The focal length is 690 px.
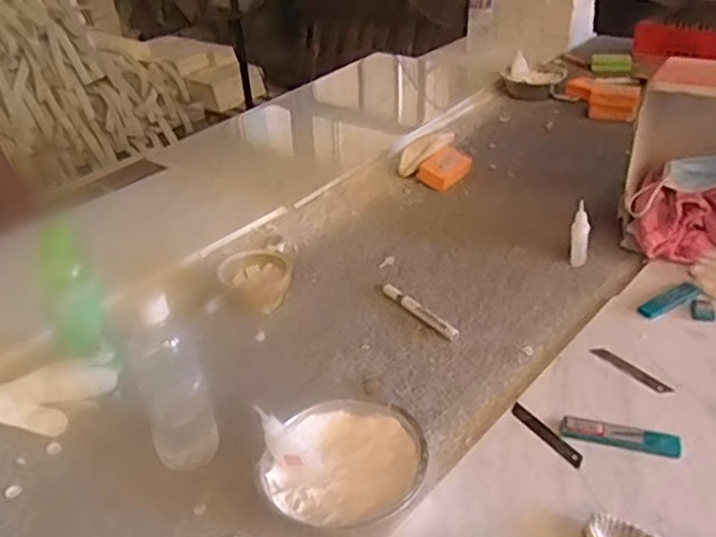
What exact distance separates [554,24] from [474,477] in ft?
4.848

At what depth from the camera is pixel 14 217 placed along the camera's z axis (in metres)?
1.445

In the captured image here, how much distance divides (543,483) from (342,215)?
1.950 feet

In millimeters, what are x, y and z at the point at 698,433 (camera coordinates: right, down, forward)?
(346, 167, 698)

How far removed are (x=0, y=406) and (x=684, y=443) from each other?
727 mm

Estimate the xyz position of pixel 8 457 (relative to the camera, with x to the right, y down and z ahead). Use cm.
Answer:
(-37.2, 20.2, 73.1)

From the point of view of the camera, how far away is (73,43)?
8.578 feet

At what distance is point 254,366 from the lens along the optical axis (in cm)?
81.8

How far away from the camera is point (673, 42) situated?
154.2 cm

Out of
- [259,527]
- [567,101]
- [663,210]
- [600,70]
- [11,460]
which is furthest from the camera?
[600,70]

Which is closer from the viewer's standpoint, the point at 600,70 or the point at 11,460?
the point at 11,460

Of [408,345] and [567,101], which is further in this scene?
[567,101]

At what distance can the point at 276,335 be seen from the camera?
2.853ft

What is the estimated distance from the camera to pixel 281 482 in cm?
64.6

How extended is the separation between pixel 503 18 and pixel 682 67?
3.549 feet

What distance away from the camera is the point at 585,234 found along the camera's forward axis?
0.962 meters

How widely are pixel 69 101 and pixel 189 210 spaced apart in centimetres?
165.0

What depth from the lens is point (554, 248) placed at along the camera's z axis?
1.015 metres

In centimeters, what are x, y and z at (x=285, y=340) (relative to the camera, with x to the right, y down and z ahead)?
(-9.1, 9.1, 86.2)

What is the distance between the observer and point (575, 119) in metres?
1.377

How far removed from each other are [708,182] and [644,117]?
125 millimetres

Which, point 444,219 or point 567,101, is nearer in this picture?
point 444,219

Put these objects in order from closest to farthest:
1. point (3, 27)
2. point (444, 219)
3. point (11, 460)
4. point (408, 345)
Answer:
point (11, 460)
point (408, 345)
point (444, 219)
point (3, 27)
